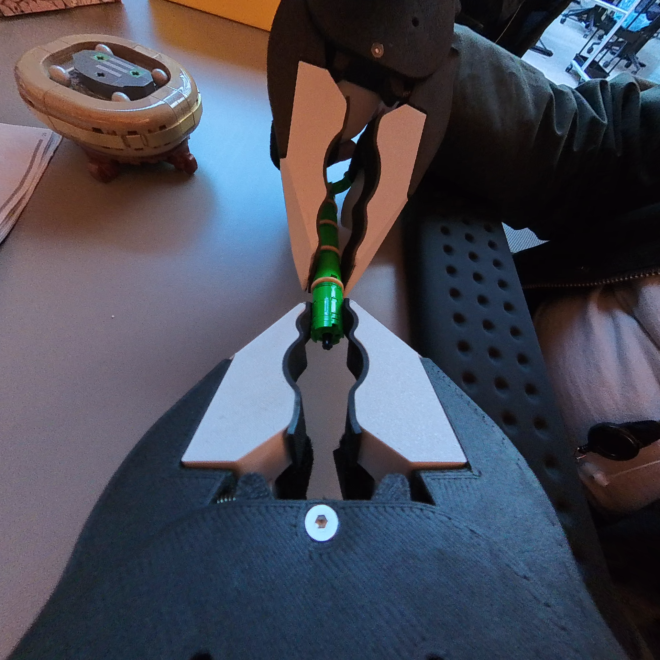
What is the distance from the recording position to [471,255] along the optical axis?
232mm

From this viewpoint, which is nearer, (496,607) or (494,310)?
(496,607)

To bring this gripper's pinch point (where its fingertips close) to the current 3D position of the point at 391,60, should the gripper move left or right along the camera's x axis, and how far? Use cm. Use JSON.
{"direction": "right", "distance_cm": 2.9}

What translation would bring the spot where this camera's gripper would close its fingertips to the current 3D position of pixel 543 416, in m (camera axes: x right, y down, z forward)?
(0.136, 0.069, 0.023)

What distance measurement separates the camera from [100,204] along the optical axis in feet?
0.647

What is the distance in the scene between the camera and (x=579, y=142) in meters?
0.245

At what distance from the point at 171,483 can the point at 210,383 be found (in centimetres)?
3.1

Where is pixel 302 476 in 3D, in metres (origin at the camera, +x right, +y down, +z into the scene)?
(-0.015, 0.079, 0.150)

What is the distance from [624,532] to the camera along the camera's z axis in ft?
0.772

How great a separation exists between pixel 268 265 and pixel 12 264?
150mm

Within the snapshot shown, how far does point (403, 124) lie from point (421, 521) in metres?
0.168

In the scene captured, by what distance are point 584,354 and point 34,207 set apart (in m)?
0.472

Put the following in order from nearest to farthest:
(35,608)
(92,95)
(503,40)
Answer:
(35,608) → (92,95) → (503,40)

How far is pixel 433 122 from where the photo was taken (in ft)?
0.476

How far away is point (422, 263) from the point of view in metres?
0.214

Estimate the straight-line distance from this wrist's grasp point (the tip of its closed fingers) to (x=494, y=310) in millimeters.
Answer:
134

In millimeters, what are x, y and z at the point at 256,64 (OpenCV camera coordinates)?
(-88, -315, 329)

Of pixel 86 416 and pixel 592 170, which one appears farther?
pixel 592 170

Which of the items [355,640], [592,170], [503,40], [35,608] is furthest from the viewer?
[503,40]

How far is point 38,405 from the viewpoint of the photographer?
138 millimetres

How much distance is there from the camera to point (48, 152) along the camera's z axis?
0.206m

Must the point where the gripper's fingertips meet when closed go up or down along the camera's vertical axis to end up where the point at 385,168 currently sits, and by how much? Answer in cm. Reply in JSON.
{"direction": "up", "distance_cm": 7.0}

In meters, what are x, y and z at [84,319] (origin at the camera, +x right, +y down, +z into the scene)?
(-0.143, -0.006, 0.161)

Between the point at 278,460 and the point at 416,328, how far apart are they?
0.503 feet

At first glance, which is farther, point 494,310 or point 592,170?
point 592,170

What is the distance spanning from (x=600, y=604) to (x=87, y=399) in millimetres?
276

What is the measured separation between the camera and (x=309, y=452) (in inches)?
6.14
